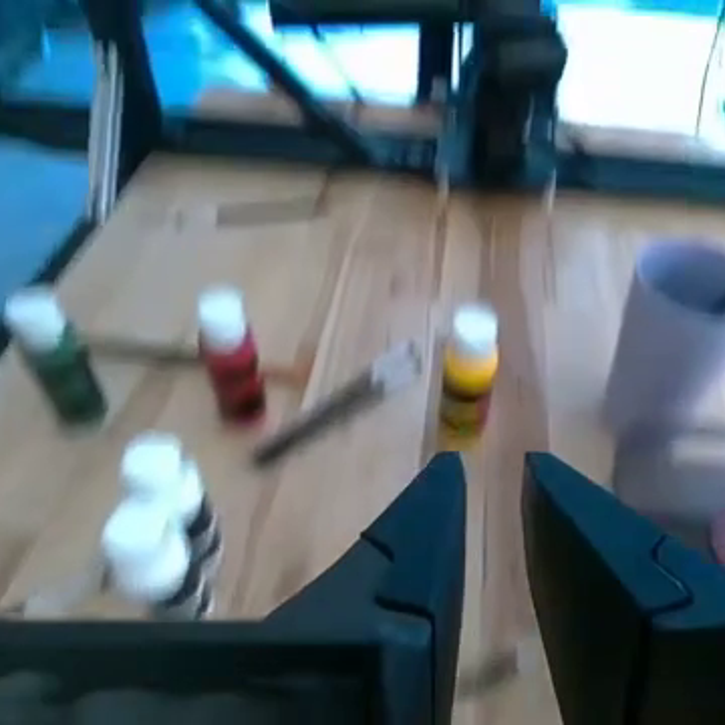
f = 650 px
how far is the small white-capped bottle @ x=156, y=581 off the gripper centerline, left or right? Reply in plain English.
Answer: Just about 13.9 cm to the left.
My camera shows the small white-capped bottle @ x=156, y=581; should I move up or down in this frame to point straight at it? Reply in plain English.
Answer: Down, as the camera sees it.
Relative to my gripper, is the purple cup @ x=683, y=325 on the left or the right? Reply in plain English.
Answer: Right, I think.
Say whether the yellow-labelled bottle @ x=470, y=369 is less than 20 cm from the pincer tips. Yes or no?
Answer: No.
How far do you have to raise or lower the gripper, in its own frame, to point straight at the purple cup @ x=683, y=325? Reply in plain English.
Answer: The up/down move of the end effector in its own frame that lines it up with the purple cup @ x=683, y=325 is 5.1 cm down.
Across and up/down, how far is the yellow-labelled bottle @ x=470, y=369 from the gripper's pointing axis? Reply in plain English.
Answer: Move the gripper 0.7 cm to the right and 8.5 cm down.
